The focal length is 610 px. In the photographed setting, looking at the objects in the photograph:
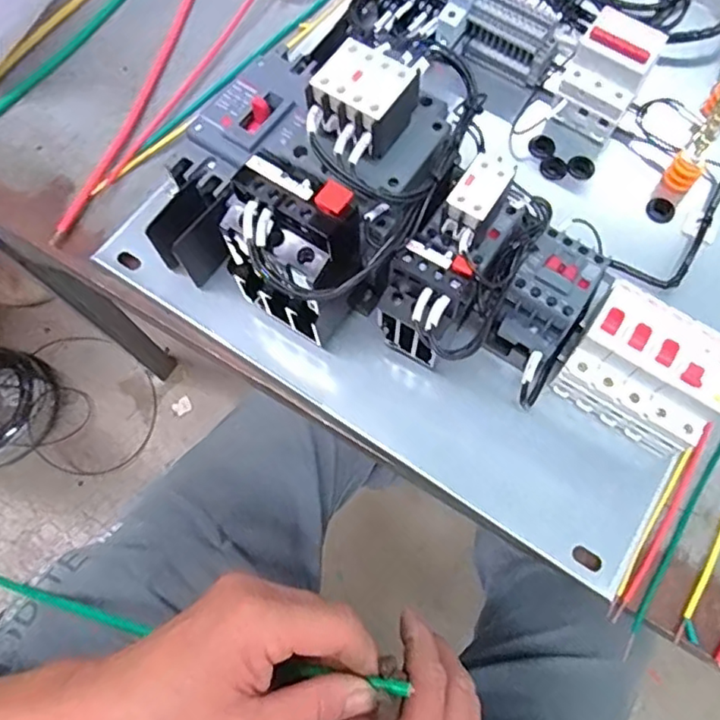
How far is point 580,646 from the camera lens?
1.680ft

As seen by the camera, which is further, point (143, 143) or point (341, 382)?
point (143, 143)

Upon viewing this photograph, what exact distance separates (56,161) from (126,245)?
0.358ft

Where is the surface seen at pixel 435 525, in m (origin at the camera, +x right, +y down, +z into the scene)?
(0.127, 0.272, 1.004)

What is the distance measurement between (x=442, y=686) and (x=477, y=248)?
0.820 feet

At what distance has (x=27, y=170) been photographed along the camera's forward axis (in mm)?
501

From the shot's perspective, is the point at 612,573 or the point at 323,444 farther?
the point at 323,444

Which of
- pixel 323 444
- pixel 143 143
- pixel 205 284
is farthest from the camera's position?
pixel 323 444

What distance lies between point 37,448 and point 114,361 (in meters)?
0.18

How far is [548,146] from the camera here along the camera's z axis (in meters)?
0.48

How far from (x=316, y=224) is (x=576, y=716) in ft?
1.42

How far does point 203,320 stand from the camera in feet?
1.47

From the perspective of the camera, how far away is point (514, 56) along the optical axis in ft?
1.59

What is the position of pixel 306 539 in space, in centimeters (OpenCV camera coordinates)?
(-4.8, 16.3, 56.6)

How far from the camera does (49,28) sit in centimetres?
54.5

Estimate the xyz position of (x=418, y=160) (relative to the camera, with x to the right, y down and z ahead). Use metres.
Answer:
(0.035, -0.118, 0.352)

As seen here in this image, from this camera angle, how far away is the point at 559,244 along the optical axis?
0.36 metres

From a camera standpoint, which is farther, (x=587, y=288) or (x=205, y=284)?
(x=205, y=284)

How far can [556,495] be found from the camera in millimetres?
394

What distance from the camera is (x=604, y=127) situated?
46.4cm

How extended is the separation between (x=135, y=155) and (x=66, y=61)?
0.12 metres

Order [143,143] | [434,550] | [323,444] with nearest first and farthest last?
[143,143] < [323,444] < [434,550]

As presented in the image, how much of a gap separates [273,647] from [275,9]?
1.723 ft
